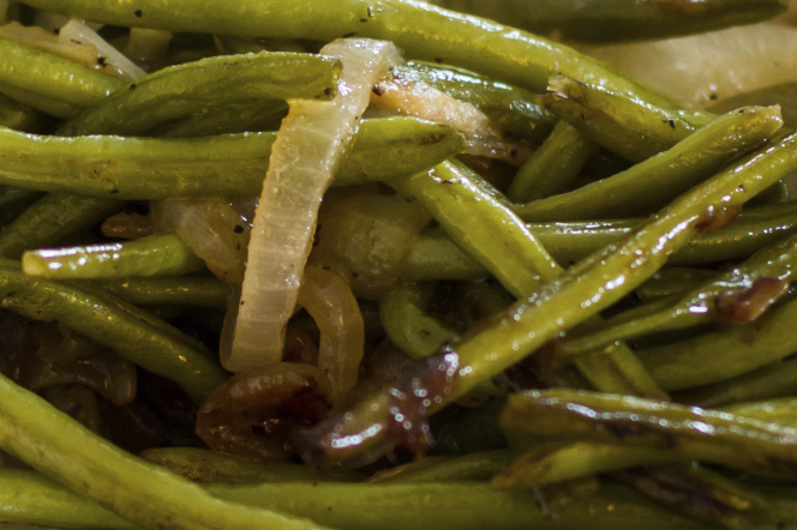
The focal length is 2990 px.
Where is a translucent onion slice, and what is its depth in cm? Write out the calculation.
Pixel: (299, 200)
Edge pixels: (235, 371), (357, 37)
Apparent size = √((357 - 235)² + (371 - 37)²) = 356 px
Actual size ≈ 4.4 cm
Depth = focal length · actual size / apparent size = 2990 · 4.4 / 356 = 37.0 cm
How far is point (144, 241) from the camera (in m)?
0.380
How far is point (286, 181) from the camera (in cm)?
36.8
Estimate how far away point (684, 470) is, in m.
0.358
